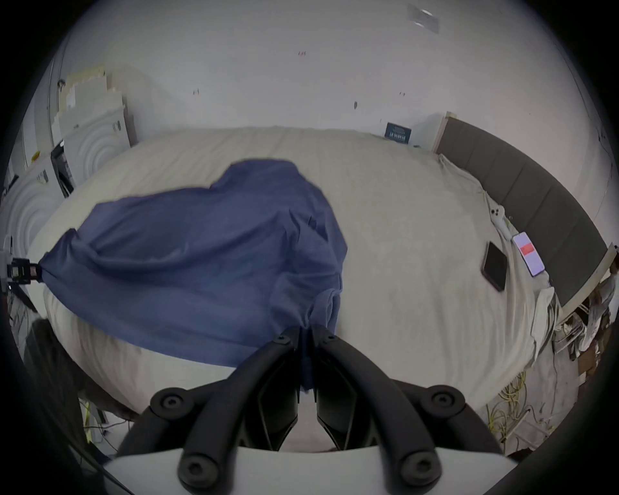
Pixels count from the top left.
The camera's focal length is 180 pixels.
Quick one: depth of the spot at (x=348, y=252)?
The depth is 0.269 m.
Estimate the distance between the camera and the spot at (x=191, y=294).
It's 0.186 m away.
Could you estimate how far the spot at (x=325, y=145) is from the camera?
It's about 0.605 m away.
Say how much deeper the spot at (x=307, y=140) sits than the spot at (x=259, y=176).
Roughly 0.290 m farther from the camera.
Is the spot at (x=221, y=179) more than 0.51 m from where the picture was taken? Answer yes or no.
no
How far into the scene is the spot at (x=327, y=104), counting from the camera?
That's 0.832 m.
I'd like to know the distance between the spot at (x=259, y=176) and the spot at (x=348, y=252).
Approximately 0.243 m.
